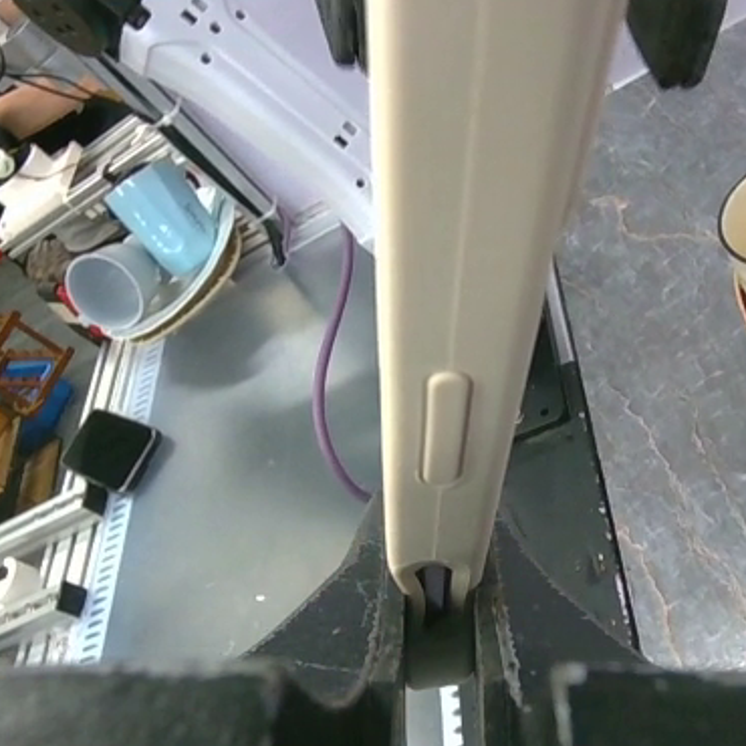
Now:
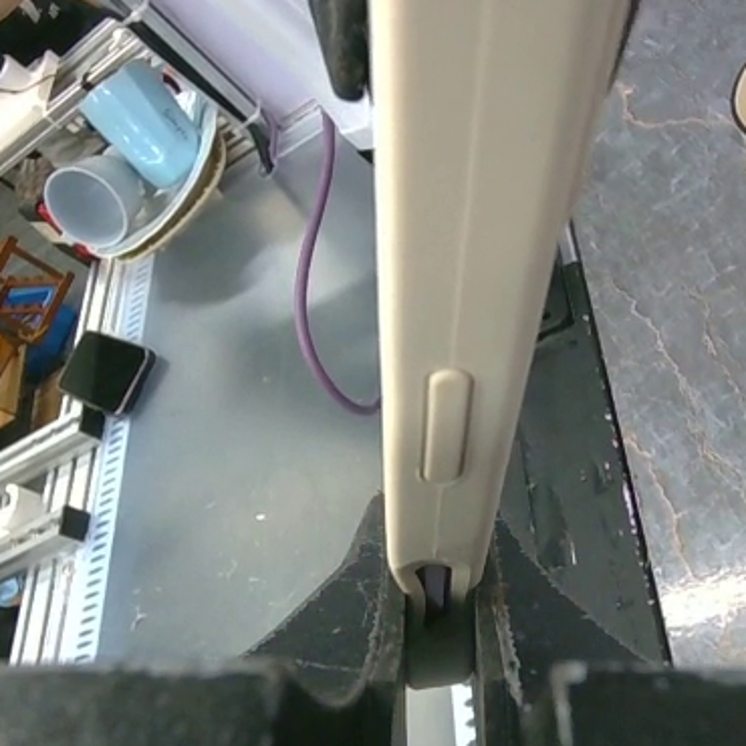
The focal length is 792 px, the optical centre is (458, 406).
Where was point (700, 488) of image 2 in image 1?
[690, 581]
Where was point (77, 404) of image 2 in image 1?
[80, 480]
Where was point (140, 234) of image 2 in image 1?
[154, 319]
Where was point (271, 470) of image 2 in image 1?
[272, 552]
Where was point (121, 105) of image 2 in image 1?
[145, 198]
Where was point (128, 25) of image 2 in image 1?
[158, 127]
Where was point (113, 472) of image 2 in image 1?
[113, 549]
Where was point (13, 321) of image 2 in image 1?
[9, 394]
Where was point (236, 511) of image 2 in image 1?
[236, 591]
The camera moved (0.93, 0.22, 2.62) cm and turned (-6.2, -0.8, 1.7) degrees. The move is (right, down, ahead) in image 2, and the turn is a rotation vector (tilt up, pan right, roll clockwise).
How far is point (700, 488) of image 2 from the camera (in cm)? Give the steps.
Match in image 1: (690, 581)
Lens distortion: small
Corrected for the turn = (690, 581) rotated by (6.2, 0.8, -1.7) degrees = (702, 486)
Parallax in x = 702 - 700 = 2 px, too small to triangulate
Depth ≈ 42.8 cm
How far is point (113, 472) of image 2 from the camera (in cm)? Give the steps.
Match in image 1: (113, 549)
Lens distortion: small
Corrected for the turn = (113, 549) rotated by (6.2, 0.8, -1.7) degrees = (134, 471)
Parallax in x = 134 - 113 = 21 px
Pixels from centre = 134 - 458 = -324 px
Depth = (focal length * move right - pixels from centre * move ahead) / parallax = (792 * 0.93 - (-324) * 2.62) / 21 = (736.56 - (-848.88)) / 21 = 1585.44 / 21 = 75.5 cm
